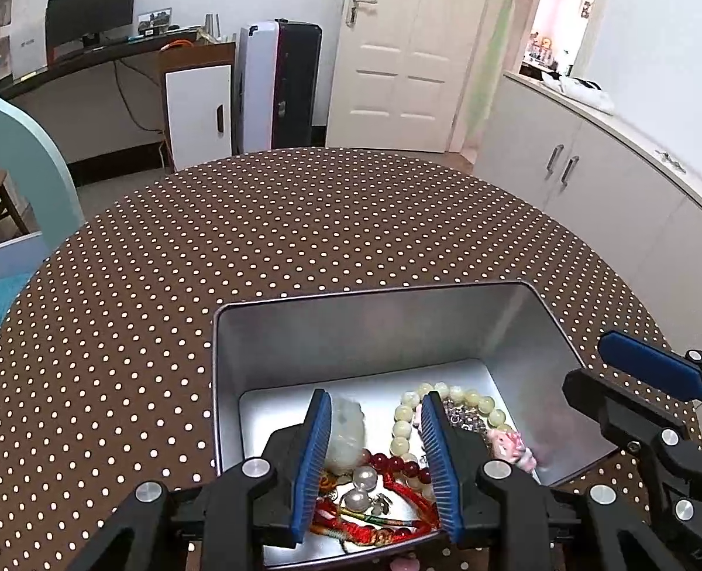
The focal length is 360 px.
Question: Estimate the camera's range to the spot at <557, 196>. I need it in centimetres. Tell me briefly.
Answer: Approximately 94.0 cm.

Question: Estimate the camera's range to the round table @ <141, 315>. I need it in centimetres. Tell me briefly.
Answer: Approximately 20.2 cm.

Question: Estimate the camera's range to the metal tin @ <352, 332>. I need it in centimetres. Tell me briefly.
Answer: Approximately 15.6 cm.

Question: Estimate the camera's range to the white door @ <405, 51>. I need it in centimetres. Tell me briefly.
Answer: Approximately 172.9 cm.

